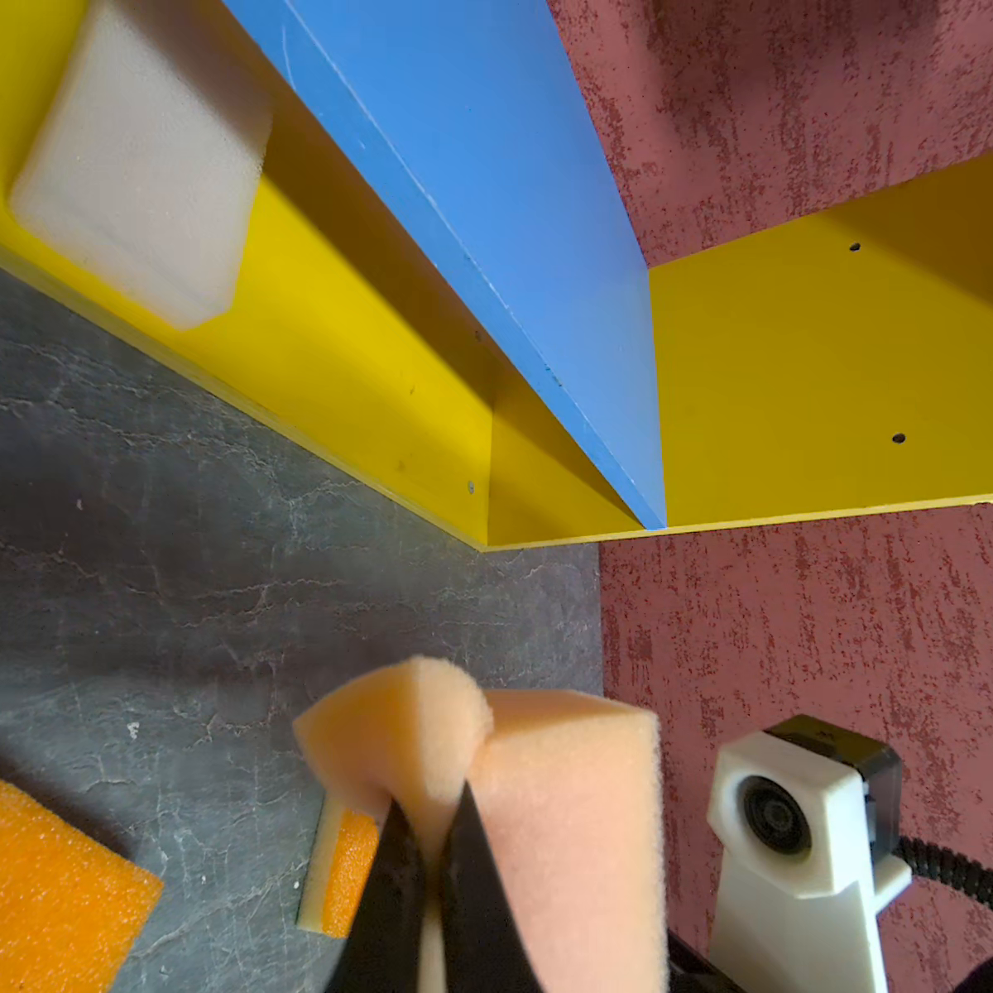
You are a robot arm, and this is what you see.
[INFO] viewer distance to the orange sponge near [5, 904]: 15 cm.
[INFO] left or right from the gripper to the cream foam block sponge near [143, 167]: Left.
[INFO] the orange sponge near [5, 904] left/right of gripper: Left.
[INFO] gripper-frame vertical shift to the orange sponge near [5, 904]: Down: 8 cm.
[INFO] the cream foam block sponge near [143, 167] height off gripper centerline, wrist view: Up: 10 cm.
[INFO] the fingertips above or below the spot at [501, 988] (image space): Above.
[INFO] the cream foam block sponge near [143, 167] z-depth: 20 cm.
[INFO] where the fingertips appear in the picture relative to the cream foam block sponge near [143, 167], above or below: Below.
